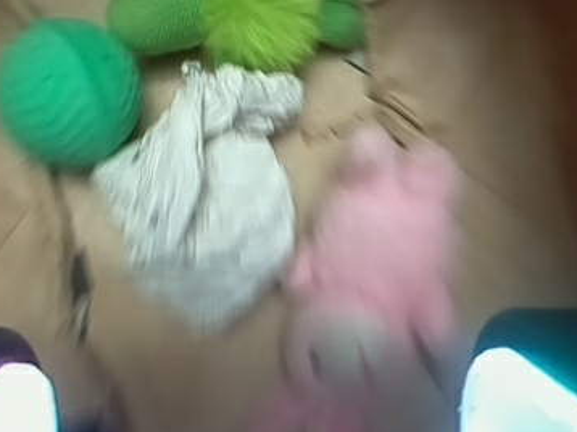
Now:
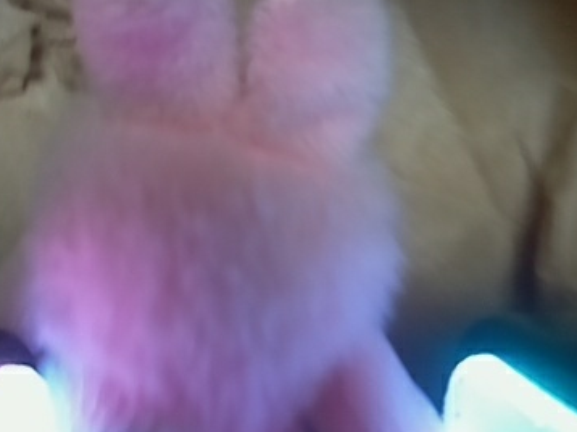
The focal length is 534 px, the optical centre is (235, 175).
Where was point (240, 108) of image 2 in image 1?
[454, 163]
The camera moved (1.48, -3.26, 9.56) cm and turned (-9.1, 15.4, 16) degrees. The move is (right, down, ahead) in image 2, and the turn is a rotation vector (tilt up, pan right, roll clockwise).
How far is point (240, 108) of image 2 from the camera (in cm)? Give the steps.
In image 1: (454, 163)
Lens distortion: small
Without the rotation = (454, 163) rotated by (9.1, -15.4, -16) degrees = (282, 43)
Shift in y = 43 - 108 = -65 px
Pixels from centre = 43 - 175 = -132 px
Depth = (focal length × move down - pixels from centre × move ahead) / shift = (534 × (-3.26) - (-132) × 9.56) / (-65) = (-1740.84 - (-1261.92)) / (-65) = -478.92 / (-65) = 7.4 cm
